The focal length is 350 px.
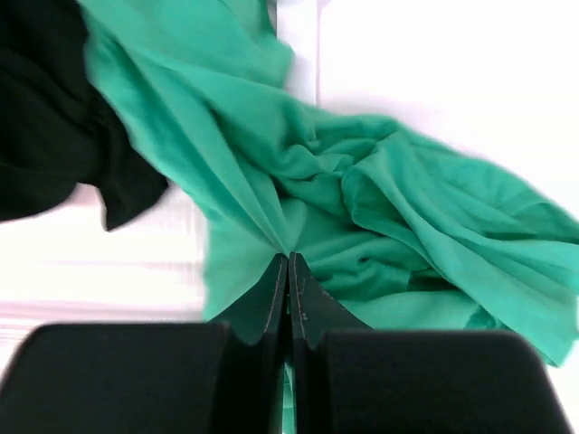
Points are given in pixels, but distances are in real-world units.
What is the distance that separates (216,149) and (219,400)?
172mm

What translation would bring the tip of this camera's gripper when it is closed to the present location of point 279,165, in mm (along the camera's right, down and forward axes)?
(-6, -54, 80)

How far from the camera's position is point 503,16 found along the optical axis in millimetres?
253

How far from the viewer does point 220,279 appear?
24.7 centimetres

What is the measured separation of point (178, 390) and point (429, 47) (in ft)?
0.97

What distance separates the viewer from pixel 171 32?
0.20 m

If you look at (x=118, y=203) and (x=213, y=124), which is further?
(x=118, y=203)

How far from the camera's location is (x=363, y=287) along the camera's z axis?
0.24 m

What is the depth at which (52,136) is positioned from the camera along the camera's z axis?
22.8 centimetres

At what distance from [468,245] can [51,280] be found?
349 mm

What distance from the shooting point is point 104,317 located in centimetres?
31.3

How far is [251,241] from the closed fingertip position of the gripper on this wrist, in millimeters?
76

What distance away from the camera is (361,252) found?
0.779ft

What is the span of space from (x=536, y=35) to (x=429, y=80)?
0.255 feet

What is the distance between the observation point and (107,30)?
0.20m

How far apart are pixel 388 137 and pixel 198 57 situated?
130 millimetres

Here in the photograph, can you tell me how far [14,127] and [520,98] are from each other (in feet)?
1.12

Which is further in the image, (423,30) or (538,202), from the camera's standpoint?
(423,30)

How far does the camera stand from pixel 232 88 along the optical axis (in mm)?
199

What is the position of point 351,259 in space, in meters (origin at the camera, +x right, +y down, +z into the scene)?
(0.041, 0.026, 0.238)

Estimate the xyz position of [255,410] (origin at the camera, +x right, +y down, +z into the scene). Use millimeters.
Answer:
(-6, 34, 62)

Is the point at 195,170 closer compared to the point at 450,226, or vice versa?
the point at 195,170

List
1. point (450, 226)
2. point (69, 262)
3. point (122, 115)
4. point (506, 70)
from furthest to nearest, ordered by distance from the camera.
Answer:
1. point (69, 262)
2. point (506, 70)
3. point (450, 226)
4. point (122, 115)

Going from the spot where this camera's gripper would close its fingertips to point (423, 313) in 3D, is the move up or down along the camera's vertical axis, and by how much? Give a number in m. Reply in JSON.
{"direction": "down", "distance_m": 0.039}

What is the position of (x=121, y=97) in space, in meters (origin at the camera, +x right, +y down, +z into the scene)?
(-0.094, -0.069, 0.195)

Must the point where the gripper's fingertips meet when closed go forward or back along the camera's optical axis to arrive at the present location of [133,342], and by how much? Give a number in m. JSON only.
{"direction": "back", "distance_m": 0.116}

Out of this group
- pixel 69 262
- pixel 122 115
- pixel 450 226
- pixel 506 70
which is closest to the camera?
pixel 122 115
